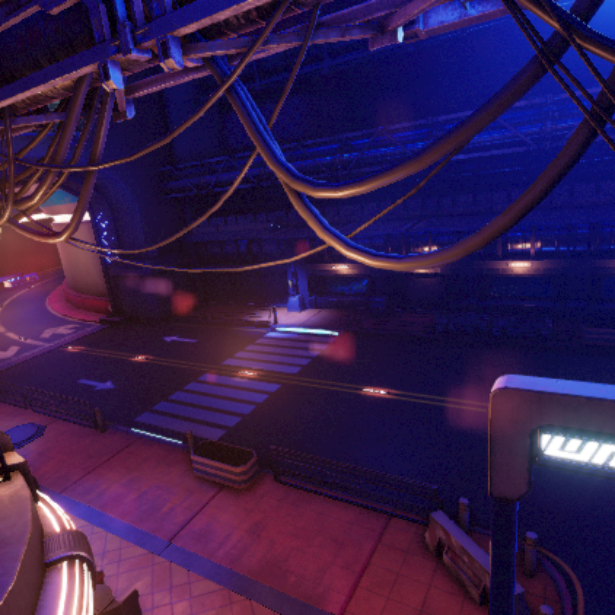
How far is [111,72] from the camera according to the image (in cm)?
589

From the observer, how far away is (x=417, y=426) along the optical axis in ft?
56.4

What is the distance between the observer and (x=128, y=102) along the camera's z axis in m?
8.41

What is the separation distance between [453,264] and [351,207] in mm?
6767

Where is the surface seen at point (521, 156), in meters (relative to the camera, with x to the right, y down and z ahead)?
(10.10, -7.24, 24.28)

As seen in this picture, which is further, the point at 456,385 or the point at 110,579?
the point at 456,385

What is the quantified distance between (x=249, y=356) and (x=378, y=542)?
1474 centimetres

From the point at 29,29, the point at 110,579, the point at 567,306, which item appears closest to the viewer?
the point at 29,29

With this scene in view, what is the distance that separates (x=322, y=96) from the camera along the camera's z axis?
33753 mm

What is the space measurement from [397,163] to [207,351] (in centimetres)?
2261

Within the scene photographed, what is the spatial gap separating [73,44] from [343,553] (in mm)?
11874

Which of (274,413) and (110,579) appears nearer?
(110,579)

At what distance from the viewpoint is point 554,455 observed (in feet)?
12.4

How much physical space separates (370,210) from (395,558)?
20.9 m

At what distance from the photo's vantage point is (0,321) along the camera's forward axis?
129 feet

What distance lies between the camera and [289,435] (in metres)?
17.2

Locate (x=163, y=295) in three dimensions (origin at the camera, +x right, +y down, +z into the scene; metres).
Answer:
(-10.81, -0.89, 33.70)

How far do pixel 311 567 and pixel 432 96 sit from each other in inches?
1328

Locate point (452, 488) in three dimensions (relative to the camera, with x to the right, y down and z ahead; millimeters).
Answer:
(4061, 5230, 13837)

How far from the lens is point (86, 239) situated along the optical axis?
36.6 metres

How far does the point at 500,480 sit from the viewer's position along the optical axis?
157 inches

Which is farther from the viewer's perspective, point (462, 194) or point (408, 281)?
point (408, 281)

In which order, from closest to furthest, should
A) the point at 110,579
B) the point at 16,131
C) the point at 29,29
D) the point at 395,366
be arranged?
the point at 29,29
the point at 16,131
the point at 110,579
the point at 395,366
